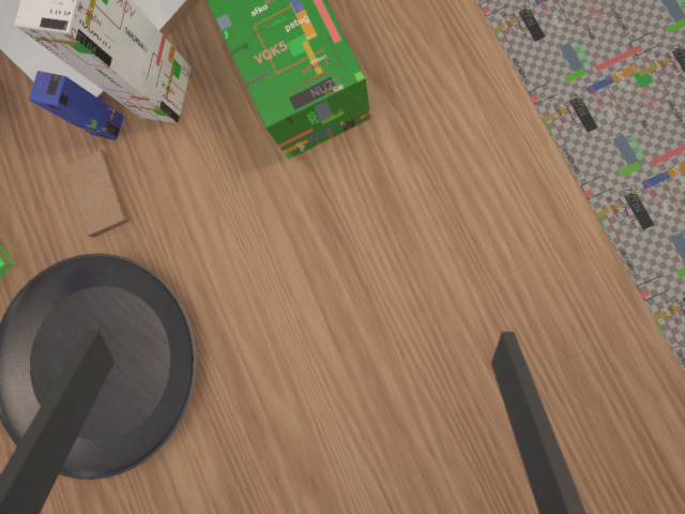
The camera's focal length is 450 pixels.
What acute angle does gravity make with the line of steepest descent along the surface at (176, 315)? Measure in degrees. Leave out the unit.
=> 66
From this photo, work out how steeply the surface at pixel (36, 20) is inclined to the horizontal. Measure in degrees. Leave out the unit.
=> 1
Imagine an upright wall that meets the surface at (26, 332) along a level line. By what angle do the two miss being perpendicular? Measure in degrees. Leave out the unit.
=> 18
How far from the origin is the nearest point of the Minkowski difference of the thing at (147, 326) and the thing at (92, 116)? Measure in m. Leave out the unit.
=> 0.097
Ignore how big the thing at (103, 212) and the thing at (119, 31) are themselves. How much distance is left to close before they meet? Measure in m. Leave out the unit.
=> 0.041
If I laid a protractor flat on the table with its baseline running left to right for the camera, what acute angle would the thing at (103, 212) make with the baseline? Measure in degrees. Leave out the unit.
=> 68
